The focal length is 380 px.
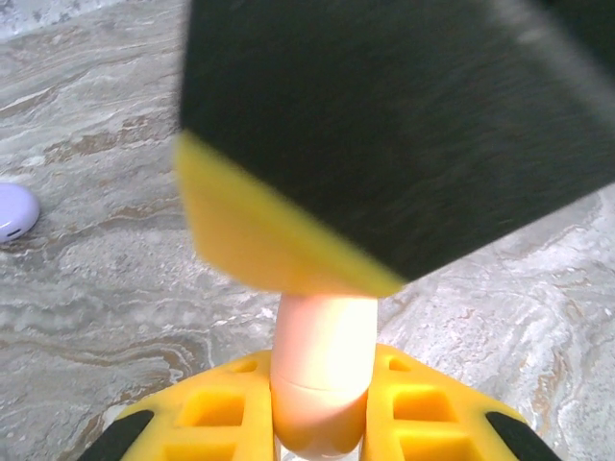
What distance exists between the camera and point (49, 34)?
17.27 inches

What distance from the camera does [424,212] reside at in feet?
0.15

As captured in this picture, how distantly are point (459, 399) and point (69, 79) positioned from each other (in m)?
0.47

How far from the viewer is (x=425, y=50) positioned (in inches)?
1.47

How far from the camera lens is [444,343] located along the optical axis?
262 mm

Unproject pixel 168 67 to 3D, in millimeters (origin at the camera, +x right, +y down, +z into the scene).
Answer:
(-164, -186, 427)

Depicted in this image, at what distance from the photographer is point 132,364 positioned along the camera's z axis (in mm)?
229

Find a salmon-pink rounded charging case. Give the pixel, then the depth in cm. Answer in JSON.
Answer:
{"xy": [322, 384], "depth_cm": 6.6}

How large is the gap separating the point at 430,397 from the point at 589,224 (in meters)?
0.38

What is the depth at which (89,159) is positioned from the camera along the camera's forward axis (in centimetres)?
32.6

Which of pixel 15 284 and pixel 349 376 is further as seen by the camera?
pixel 15 284

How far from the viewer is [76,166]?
31.9 cm

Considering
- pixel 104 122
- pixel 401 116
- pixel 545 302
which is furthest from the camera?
pixel 104 122

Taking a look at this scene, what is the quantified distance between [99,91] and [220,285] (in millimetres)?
265

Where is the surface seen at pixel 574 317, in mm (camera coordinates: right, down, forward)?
(203, 67, 289)

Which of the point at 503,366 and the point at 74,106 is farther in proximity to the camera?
the point at 74,106

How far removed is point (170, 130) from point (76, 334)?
206 millimetres

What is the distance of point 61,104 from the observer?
365 millimetres
